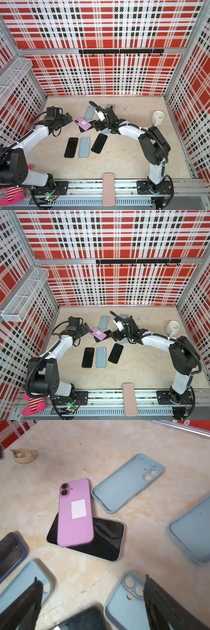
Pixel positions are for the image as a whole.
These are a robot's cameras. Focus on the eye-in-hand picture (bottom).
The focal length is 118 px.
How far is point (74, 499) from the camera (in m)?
0.257
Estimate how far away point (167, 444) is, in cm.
27.8
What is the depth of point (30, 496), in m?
0.303
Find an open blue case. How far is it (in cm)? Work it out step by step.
Position in the image: (126, 483)
Endpoints: (99, 504), (153, 460)
Size in pixels = √((153 - 99)² + (504 - 460)²) = 70 px
Actual size ≈ 15.3 cm
Distance = focal length × actual size / size in pixels = 118 × 15.3 / 70 = 25.8 cm
